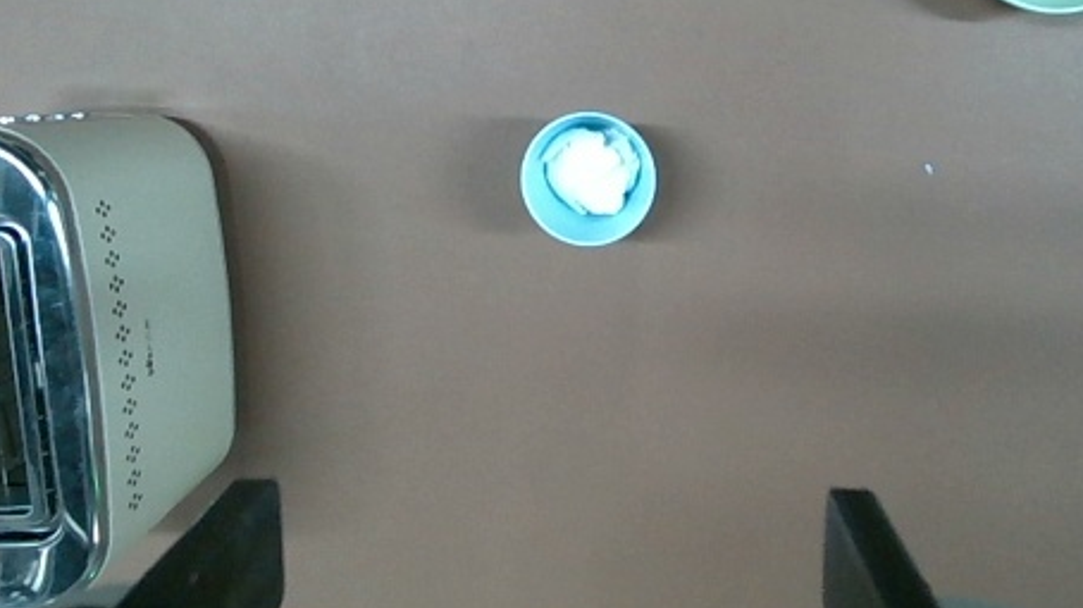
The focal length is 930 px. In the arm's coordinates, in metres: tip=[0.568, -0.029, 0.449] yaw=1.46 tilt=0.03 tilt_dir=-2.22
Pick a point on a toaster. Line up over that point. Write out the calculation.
Toaster: at (46, 244)
Going straight down, the gripper lands at: (615, 233)
Offset right in the image ≈ -0.270 m
Offset up in the image ≈ 0.020 m
Image right, in the arm's axes = (cos(yaw), sin(yaw)) = (cos(1.46), sin(1.46)) = (0.111, 0.994)
Image up, in the arm's axes = (-sin(yaw), cos(yaw)) = (-0.994, 0.111)
Move = offset right * image right + offset up * image up = -0.270 * (0.111, 0.994) + 0.020 * (-0.994, 0.111) = (-0.050, -0.266) m
New position = tip + move = (0.568, -0.029) + (-0.050, -0.266) = (0.518, -0.295) m
Length of the move = sqrt((-0.050)^2 + (-0.266)^2) = 0.271 m
Already lined up (within 0.02 m)? 0.271 >= 0.02, so no
